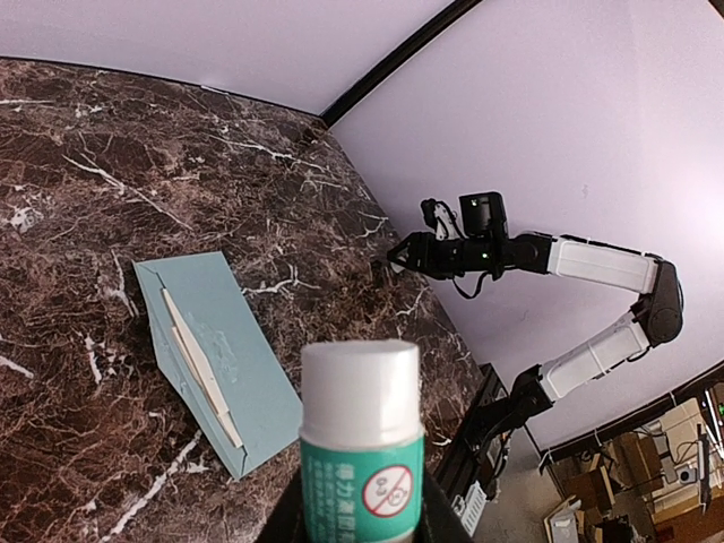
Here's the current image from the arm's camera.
| distance from camera to the spot at (x=204, y=108) | 54.4cm |
| distance from the spot at (x=121, y=216) to the spot at (x=45, y=437) | 22.6cm |
| more remote of the spot at (x=398, y=132) and the spot at (x=162, y=339) | The spot at (x=398, y=132) |
| depth at the spot at (x=45, y=437) | 19.5cm |
| the spot at (x=440, y=192) depth estimate | 86.0cm |
| camera depth of the spot at (x=121, y=216) | 34.2cm |
